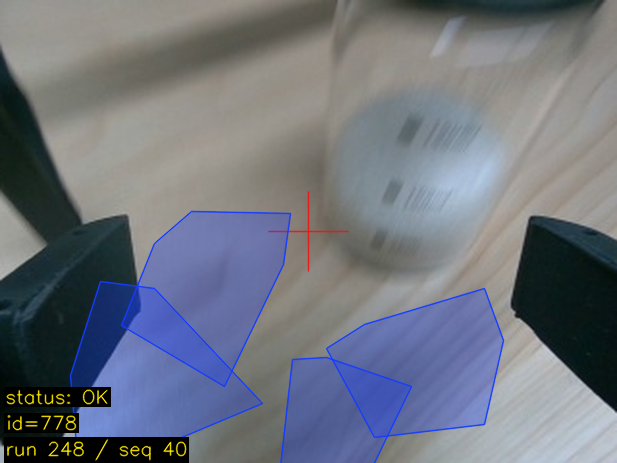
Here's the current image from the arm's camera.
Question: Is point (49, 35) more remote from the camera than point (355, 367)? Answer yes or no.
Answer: Yes.

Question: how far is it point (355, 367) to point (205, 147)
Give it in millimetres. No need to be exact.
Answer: It's about 127 mm.

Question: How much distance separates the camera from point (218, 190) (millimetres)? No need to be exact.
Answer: Roughly 191 mm from the viewpoint.

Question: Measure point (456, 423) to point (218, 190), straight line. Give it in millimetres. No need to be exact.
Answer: Roughly 132 mm in a straight line.

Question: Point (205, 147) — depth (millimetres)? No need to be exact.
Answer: That's 207 mm.

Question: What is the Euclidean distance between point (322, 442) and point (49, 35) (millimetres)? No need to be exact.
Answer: I'd say 309 mm.

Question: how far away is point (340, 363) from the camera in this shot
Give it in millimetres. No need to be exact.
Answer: I'd estimate 147 mm.

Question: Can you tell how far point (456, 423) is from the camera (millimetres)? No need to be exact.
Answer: The camera is 137 mm from point (456, 423).

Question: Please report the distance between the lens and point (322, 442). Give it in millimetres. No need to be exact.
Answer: Somewhere near 132 mm.

